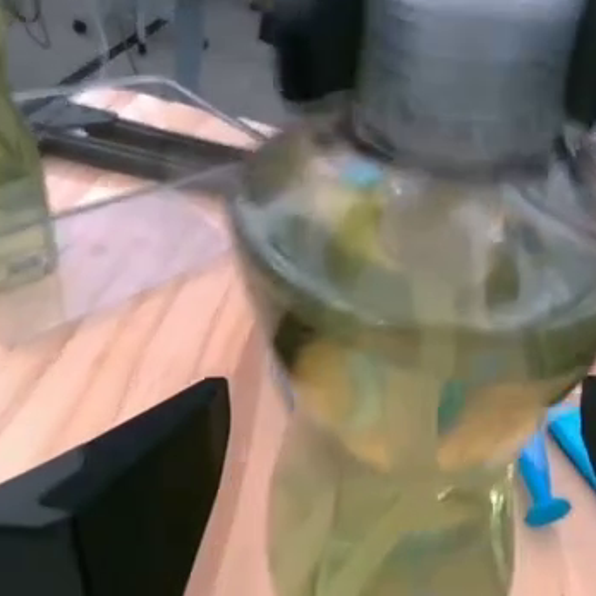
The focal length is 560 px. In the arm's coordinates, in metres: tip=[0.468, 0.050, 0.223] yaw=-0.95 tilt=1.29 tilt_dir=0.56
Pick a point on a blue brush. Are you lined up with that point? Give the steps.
Blue brush: at (548, 510)
Where the gripper would land if lowered straight down: (411, 406)
Offset right in the image: about 0.151 m
Offset up in the image: about 0.127 m (measured parallel to the ground, though from here the point appears below the landing spot)
Image right, in the arm's axes = (cos(yaw), sin(yaw)) = (cos(-0.95), sin(-0.95)) = (0.582, -0.813)
Image up, in the arm's axes = (-sin(yaw), cos(yaw)) = (0.813, 0.582)
Move = offset right * image right + offset up * image up = 0.151 * (0.582, -0.813) + 0.127 * (0.813, 0.582) = (0.191, -0.049) m
New position = tip + move = (0.468, 0.050) + (0.191, -0.049) = (0.659, 0.001) m
Length of the move = sqrt(0.191^2 + (-0.049)^2) = 0.197 m
Lined up (within 0.02 m)? 0.197 >= 0.02, so no
